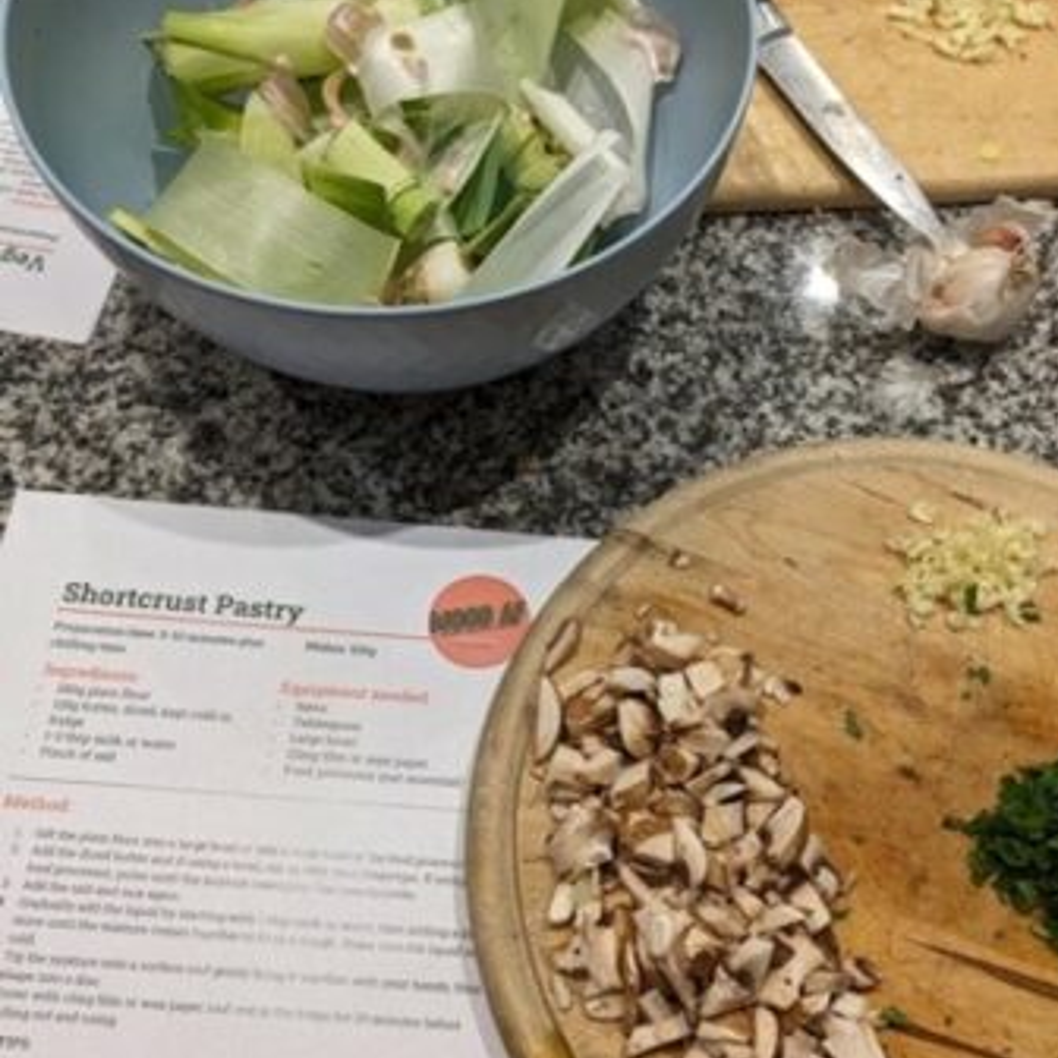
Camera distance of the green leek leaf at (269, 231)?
83.9 cm

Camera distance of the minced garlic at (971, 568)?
87.0 cm

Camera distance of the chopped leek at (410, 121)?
88.7 cm

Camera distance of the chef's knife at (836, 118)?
97.5 cm

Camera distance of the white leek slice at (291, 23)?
89.7 cm

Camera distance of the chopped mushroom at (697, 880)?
79.4 cm

